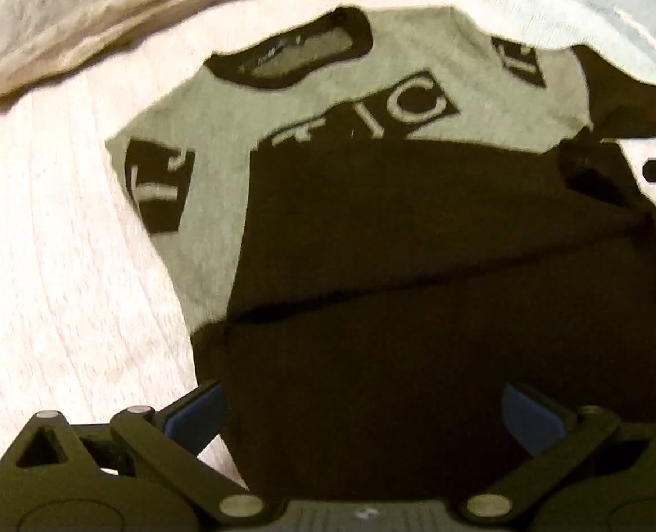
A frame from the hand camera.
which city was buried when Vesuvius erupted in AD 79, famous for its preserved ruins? Pompeii was buried by the eruption of Vesuvius in AD 79.
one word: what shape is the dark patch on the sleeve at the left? Rectangular
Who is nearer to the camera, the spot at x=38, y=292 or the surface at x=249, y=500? The surface at x=249, y=500.
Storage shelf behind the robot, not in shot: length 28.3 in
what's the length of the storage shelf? The storage shelf is 28.3 in long.
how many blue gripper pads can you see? Two pads
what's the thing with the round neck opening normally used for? Wearing on the upper body
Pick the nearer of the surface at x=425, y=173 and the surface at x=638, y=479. The surface at x=638, y=479.
